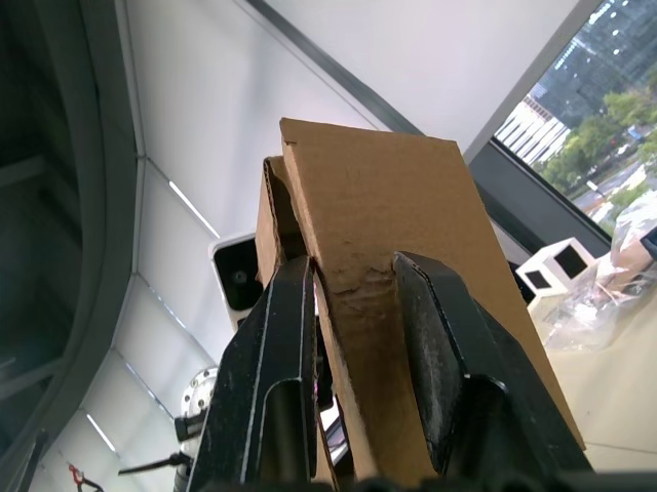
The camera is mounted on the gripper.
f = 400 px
What is the distance between the camera and the surface at (433, 442)? Around 7.0 centimetres
What is the distance between the camera and the surface at (558, 275)? Around 58.7 centimetres
What is the distance between the camera and the surface at (339, 299)? Around 9.5 centimetres
What is the distance between the camera and the surface at (387, 445)? Around 8.3 centimetres
What is the distance between the camera and the surface at (624, 333)? Around 42.6 centimetres
What is the distance between the camera and the surface at (450, 166)? Around 13.5 centimetres
Can you tell how far the surface at (408, 244) is from the camera? Around 11.2 centimetres
